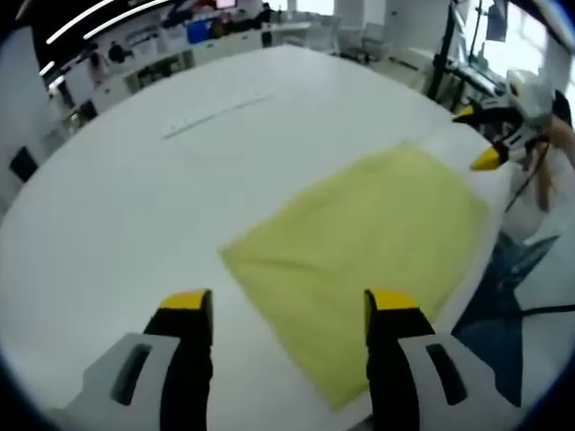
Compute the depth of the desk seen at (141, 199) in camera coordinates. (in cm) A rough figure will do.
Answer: 28 centimeters.
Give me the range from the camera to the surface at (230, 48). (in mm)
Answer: 1637 millimeters.
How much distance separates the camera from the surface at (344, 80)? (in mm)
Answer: 524 millimeters.
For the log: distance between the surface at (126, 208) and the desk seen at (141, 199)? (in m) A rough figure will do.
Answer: 0.03 meters.
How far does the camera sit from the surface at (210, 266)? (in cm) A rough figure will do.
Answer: 22 centimeters.
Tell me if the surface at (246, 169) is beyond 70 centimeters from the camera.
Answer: No.
